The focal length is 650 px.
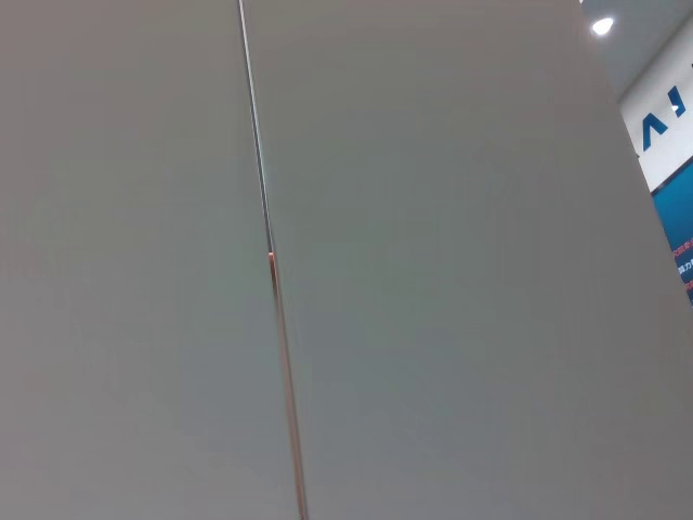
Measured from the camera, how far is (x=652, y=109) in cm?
558.6

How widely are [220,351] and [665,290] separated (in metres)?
0.422

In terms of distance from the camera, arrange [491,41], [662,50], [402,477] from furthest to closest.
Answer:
[662,50], [491,41], [402,477]

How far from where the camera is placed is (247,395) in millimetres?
513

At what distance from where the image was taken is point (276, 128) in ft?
1.936

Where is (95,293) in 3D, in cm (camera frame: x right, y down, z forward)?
(-20.0, 2.4, 51.3)

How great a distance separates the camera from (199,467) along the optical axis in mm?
491

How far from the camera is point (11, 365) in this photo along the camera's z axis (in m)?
0.486

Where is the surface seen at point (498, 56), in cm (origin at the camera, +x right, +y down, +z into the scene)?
(14.8, -21.0, 67.7)

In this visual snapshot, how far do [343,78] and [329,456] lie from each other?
1.129 feet

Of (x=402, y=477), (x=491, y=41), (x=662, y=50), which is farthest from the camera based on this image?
(x=662, y=50)

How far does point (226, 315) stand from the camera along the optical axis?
52.8cm

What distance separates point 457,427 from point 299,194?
239mm

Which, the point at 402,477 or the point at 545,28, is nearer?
the point at 402,477

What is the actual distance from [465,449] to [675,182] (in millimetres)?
4992

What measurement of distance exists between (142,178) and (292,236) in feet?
0.438

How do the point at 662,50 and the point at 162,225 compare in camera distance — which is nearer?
the point at 162,225

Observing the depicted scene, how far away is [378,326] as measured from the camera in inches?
21.75

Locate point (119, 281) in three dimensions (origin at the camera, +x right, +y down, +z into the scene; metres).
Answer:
(-0.185, 0.015, 0.520)

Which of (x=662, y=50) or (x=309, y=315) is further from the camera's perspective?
(x=662, y=50)

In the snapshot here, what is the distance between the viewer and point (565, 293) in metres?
0.605

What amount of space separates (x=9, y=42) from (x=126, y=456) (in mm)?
361

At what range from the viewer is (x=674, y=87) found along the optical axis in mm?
5177
